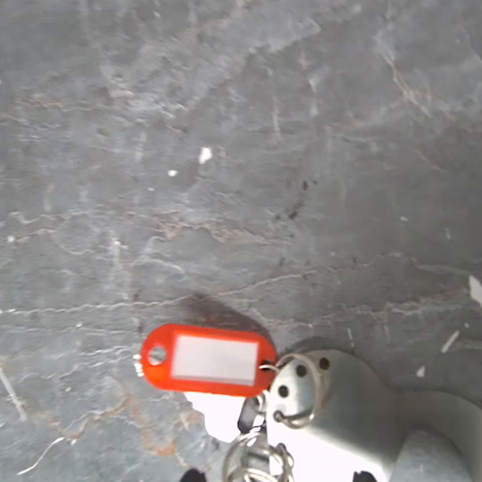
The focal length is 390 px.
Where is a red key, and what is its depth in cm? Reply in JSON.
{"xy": [209, 359], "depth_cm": 14.2}
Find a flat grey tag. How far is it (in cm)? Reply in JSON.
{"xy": [347, 400], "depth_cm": 13.5}
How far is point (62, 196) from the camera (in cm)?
18.3
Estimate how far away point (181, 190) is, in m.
0.161
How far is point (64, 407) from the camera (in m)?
0.176
